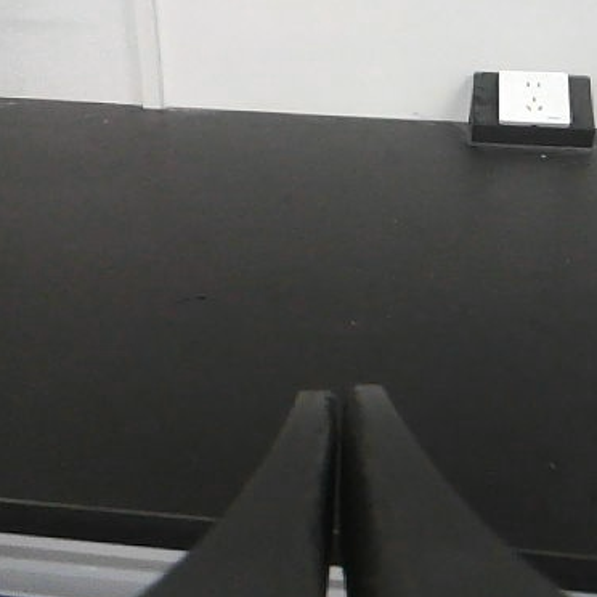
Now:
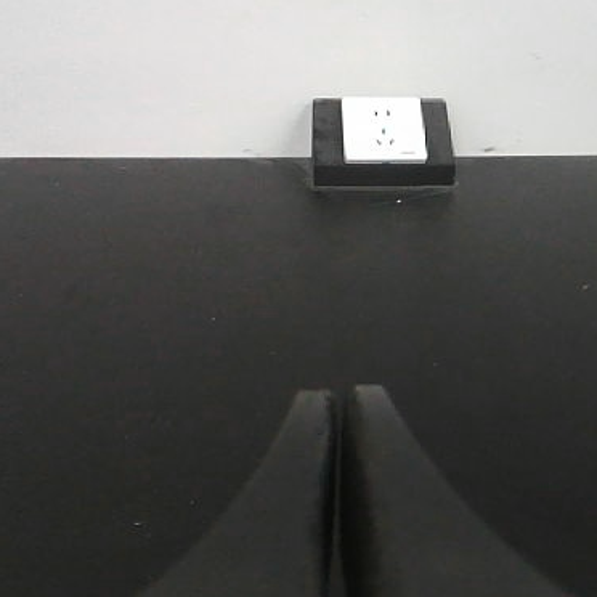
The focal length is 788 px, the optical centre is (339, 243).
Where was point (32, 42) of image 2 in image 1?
[256, 17]
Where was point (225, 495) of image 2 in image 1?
[408, 317]
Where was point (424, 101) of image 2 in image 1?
[571, 77]
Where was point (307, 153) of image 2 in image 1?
[465, 117]
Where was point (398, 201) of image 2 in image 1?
[542, 157]
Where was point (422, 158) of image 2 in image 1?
[566, 122]
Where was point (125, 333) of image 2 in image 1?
[330, 224]
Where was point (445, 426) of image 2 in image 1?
[571, 296]
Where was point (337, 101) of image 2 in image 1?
[495, 74]
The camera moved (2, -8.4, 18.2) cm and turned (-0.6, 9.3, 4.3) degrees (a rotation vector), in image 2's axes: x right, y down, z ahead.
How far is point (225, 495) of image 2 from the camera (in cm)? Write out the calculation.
Same point in image 1: (408, 317)
Lens distortion: small
Without the rotation = (408, 317) rotated by (0.6, -9.3, -4.3) degrees = (285, 308)
Parallax in y = 308 - 495 = -187 px
Pixels from centre = 308 - 243 = 65 px
Depth = (focal length * move down - pixels from centre * move ahead) / parallax = (788 * (-8.4) - 65 * 18.2) / (-187) = (-6619.2 - 1183) / (-187) = -7802.2 / (-187) = 41.7 cm
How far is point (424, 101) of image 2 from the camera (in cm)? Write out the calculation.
Same point in image 1: (571, 77)
Lens distortion: small
Without the rotation = (571, 77) rotated by (0.6, -9.3, -4.3) degrees = (425, 62)
Parallax in y = 62 - 101 = -39 px
Pixels from centre = 62 - 243 = -181 px
Depth = (focal length * move down - pixels from centre * move ahead) / parallax = (788 * (-8.4) - (-181) * 18.2) / (-39) = (-6619.2 - (-3294.2)) / (-39) = -3325 / (-39) = 85.3 cm
